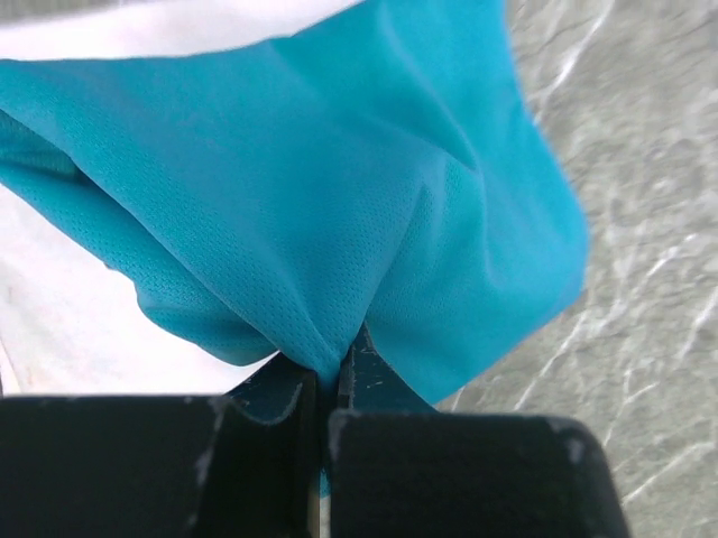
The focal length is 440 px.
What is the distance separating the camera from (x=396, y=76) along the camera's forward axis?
221 millimetres

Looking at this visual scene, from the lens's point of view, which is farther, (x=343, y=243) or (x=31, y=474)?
(x=343, y=243)

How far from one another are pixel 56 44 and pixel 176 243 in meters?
0.167

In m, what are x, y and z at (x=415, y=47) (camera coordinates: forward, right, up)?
(0.226, 0.030, 0.116)

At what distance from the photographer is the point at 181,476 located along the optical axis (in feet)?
0.100

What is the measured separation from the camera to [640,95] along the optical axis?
0.271 metres

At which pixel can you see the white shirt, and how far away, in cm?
(79, 325), 23.3 cm

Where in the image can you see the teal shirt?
(337, 191)

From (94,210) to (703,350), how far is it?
1.264 feet

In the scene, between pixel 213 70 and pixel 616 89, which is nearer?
pixel 213 70

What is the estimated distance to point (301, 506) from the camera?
6.6cm

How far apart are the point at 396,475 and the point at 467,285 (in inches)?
7.45

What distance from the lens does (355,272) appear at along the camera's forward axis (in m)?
0.136

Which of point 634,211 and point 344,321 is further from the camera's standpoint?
point 634,211

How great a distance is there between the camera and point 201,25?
217mm

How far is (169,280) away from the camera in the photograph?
130mm

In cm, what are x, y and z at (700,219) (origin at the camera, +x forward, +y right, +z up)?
(29.3, 23.2, 3.6)

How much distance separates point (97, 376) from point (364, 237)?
18.5 cm

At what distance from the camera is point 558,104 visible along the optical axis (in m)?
0.265
